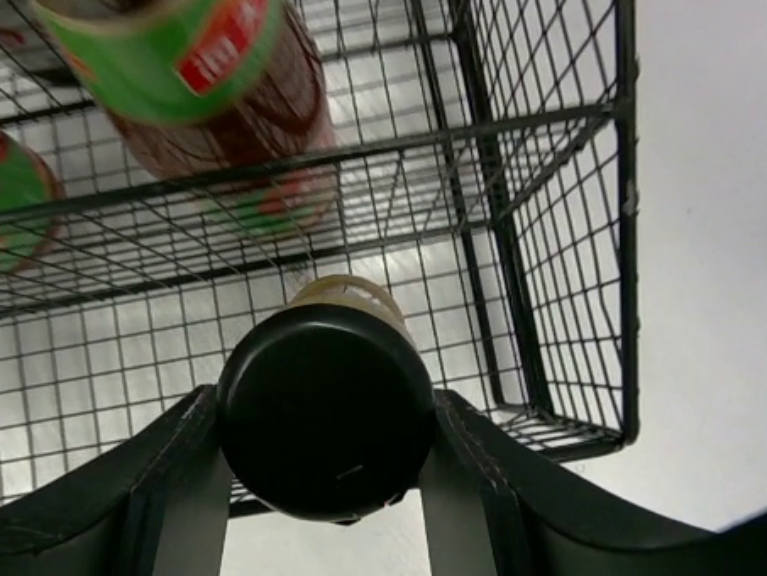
required jaw opening for the short dark black-capped jar at pixel (325, 420): 39 mm
lens-to-short dark black-capped jar at pixel (325, 420) distance: 119 mm
